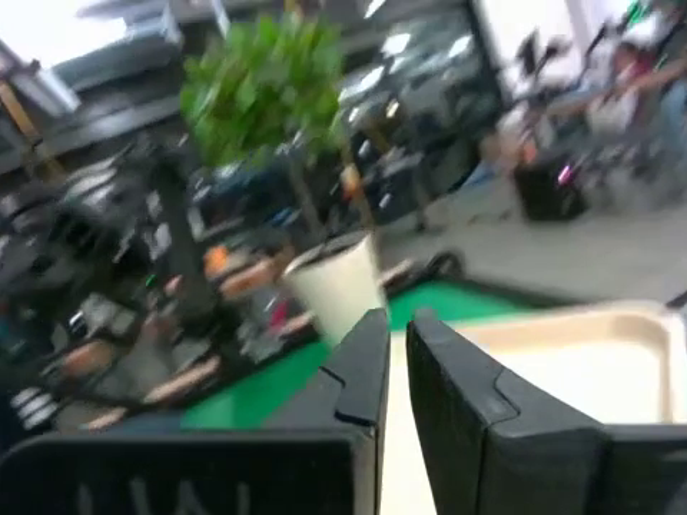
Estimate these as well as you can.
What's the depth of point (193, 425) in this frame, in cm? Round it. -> 66 cm.
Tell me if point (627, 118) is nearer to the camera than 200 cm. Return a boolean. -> False
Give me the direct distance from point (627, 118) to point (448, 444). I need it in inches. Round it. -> 151 in.
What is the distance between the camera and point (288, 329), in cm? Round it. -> 83 cm.
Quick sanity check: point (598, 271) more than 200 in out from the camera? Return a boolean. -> False
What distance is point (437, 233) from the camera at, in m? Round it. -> 4.76 m.
